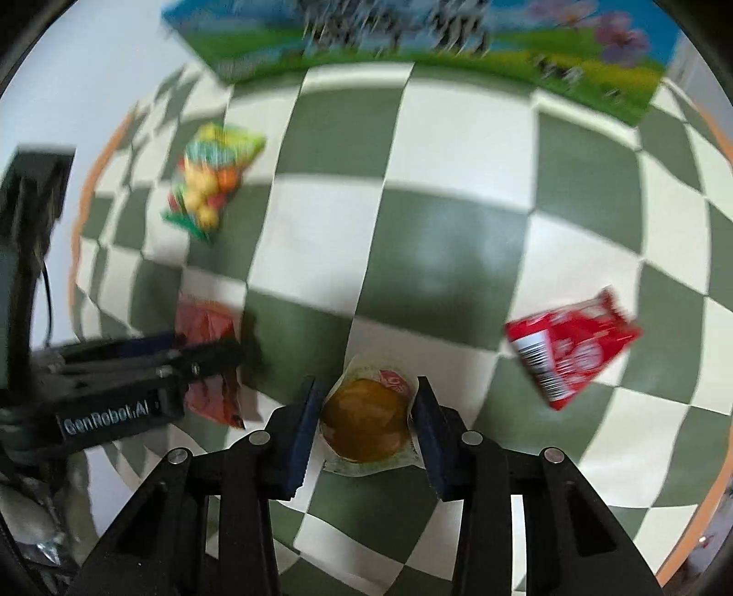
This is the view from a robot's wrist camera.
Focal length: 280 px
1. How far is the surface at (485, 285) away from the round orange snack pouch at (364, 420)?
9.0 centimeters
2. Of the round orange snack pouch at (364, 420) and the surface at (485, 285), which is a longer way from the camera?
The surface at (485, 285)
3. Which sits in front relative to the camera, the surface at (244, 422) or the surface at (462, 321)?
The surface at (462, 321)
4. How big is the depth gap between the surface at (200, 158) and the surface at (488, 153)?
4.3 centimeters
